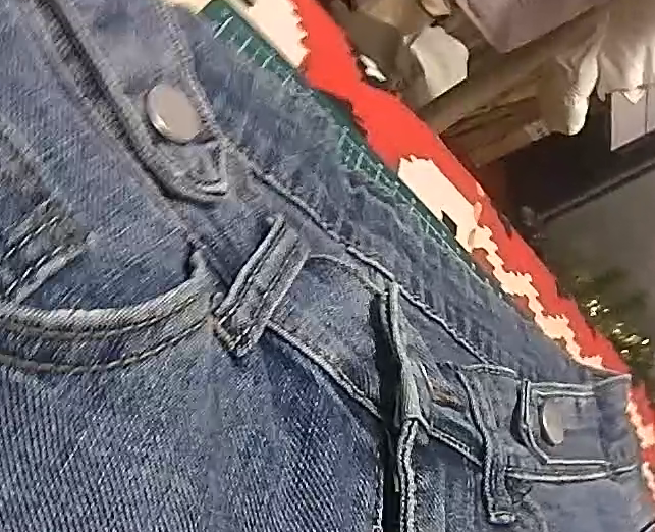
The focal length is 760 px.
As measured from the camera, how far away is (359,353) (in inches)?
7.76

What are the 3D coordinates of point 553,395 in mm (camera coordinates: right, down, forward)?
(87, 49, 281)

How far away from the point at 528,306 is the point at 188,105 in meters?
0.211

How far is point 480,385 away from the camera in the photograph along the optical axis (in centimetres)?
24.2

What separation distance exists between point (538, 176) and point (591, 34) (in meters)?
0.917

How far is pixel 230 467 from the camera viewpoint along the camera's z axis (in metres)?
0.151

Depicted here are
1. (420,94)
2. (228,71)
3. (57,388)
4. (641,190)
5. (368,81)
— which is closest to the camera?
(57,388)

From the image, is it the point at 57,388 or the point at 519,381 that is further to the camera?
the point at 519,381

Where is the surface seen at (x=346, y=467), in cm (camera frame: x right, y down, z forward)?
(0.4, 4.7, 17.4)

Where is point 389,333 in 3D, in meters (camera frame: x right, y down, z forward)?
(0.017, 0.018, 0.201)

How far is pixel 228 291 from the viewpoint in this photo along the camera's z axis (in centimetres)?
17.4

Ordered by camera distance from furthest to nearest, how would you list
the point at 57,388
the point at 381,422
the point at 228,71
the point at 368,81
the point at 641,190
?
the point at 641,190 > the point at 368,81 > the point at 228,71 > the point at 381,422 > the point at 57,388

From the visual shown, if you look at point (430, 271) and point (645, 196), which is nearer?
point (430, 271)

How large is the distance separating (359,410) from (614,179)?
5.204ft

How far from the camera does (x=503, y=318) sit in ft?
0.985

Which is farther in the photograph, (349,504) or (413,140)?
(413,140)

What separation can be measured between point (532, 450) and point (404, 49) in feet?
4.352

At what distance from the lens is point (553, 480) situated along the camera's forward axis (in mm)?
255

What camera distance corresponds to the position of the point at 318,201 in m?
0.230

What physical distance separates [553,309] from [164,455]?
27.0cm

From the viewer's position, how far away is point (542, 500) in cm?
24.0

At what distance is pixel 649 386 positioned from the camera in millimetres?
1677

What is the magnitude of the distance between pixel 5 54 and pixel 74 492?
97 millimetres
